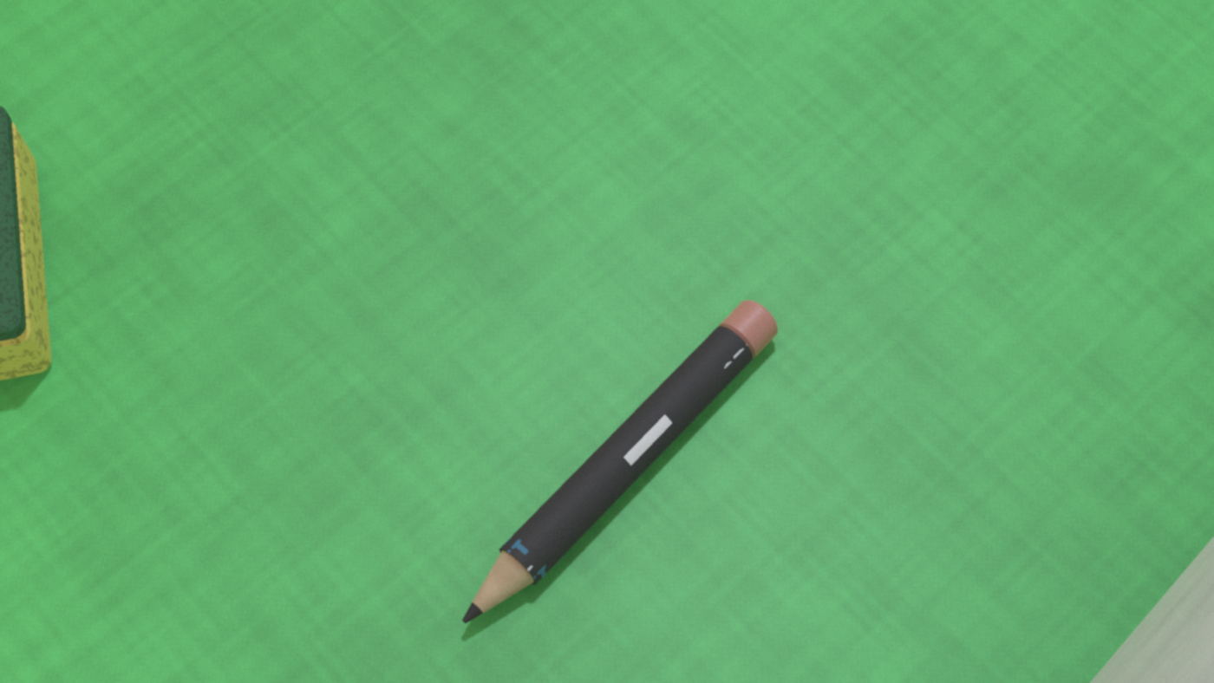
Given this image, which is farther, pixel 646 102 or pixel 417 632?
pixel 646 102

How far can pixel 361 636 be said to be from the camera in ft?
1.283

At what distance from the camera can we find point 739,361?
1.350 ft

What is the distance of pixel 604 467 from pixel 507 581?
0.117ft

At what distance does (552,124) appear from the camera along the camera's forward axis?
17.85 inches

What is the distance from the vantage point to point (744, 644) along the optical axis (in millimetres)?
390

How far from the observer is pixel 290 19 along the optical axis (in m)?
0.469

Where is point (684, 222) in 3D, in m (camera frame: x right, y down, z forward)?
(0.021, -0.032, 0.440)

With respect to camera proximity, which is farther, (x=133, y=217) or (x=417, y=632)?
(x=133, y=217)

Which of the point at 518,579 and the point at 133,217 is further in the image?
the point at 133,217

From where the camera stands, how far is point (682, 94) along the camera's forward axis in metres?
0.458

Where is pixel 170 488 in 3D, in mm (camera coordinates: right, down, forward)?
(-108, 36, 408)

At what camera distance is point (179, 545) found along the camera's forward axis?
40.1 cm

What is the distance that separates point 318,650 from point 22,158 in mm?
154

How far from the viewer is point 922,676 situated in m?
0.386

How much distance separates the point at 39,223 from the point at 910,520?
239 mm

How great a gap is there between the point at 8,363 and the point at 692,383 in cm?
17.0
